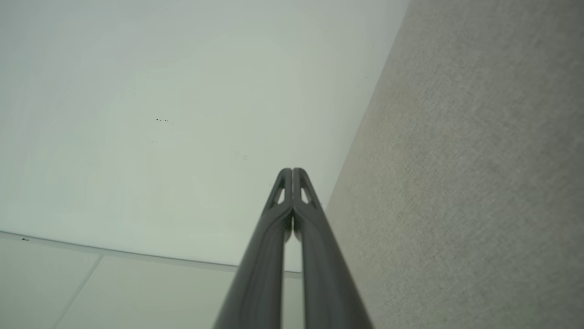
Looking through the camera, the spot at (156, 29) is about 0.51 m away.
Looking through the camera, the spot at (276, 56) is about 0.53 m away.
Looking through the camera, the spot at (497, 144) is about 0.14 m away.
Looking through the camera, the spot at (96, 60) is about 0.54 m away.
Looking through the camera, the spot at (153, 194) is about 0.73 m away.
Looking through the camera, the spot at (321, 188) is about 0.76 m away.
